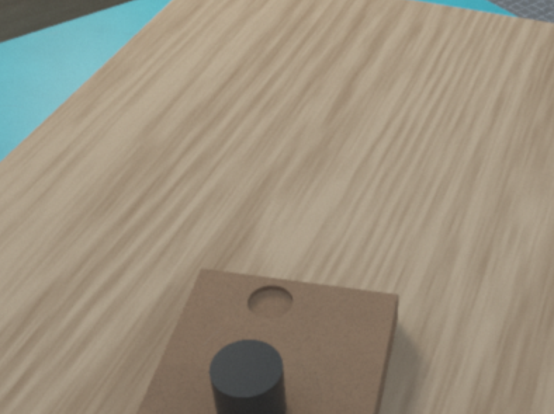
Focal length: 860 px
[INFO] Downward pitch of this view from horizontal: 40°
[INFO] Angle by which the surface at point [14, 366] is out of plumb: 90°
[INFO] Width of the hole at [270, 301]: 0.8 inches
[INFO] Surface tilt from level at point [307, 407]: 0°
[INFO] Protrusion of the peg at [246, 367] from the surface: 1.1 inches
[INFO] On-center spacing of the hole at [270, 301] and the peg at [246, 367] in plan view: 2.4 inches
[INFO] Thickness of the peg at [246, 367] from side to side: 1.1 inches
